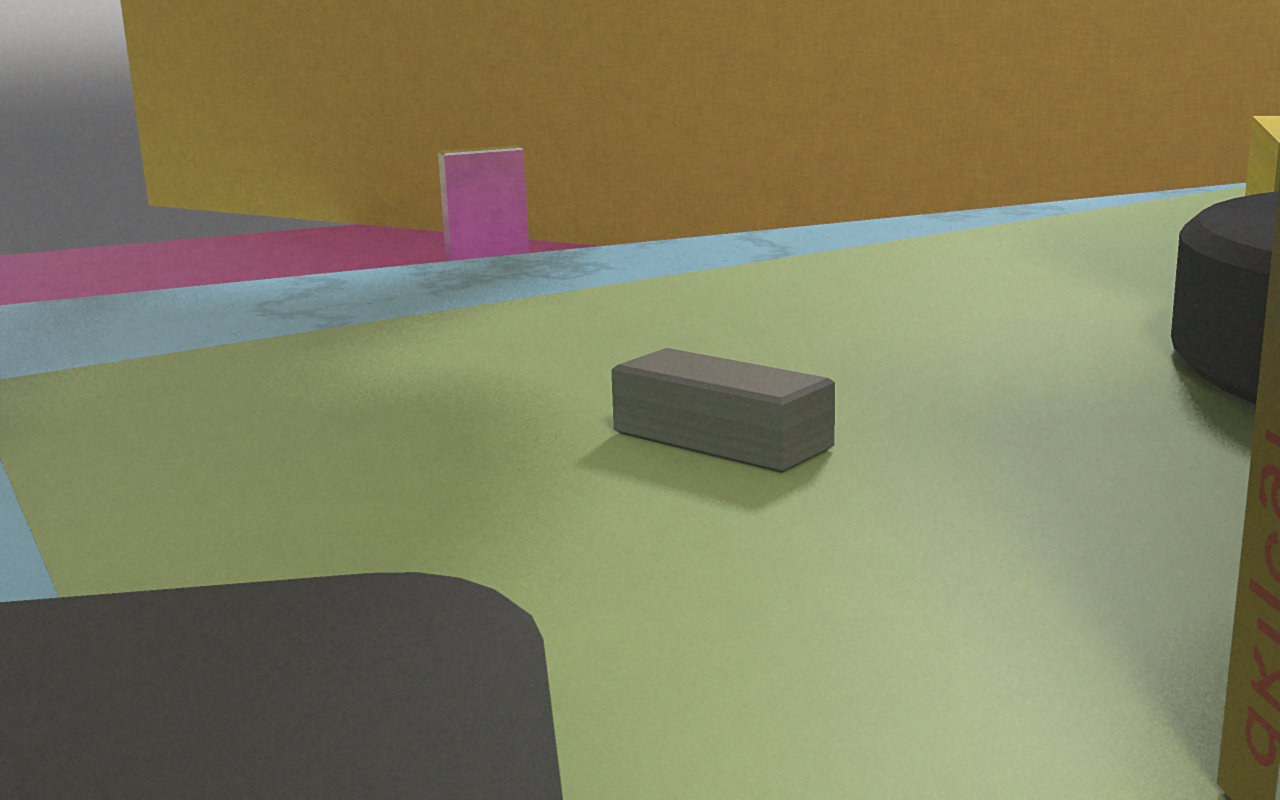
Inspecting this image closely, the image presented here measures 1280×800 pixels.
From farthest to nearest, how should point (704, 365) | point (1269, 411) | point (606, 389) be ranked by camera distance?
point (606, 389), point (704, 365), point (1269, 411)

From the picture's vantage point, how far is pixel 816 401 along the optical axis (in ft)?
0.92

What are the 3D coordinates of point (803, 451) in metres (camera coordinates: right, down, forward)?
(0.033, 0.011, 0.280)

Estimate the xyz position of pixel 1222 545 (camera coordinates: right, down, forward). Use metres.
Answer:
(0.100, 0.025, 0.236)

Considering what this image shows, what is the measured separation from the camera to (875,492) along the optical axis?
0.27 meters

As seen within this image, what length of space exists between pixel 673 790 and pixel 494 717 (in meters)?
0.02

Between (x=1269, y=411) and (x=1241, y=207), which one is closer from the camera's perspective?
(x=1269, y=411)

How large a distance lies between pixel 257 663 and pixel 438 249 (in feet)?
13.59

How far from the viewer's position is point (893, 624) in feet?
0.69

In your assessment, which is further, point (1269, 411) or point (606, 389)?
point (606, 389)

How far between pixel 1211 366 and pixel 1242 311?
0.058 feet

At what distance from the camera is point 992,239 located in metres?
0.51

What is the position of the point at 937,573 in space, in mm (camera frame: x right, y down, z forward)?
(50, 29, 229)

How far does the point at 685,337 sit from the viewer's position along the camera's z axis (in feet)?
1.26

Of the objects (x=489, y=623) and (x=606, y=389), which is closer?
(x=489, y=623)

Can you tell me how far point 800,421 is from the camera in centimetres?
27.8

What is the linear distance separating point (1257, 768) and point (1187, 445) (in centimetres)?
13.9

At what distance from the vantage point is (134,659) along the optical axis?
0.19m

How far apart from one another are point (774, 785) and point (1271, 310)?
81 mm

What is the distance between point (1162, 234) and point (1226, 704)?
0.38 meters

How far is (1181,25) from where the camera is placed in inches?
124.95

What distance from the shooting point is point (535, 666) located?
0.18 meters

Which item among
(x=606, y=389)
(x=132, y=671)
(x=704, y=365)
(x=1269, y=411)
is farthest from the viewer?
(x=606, y=389)
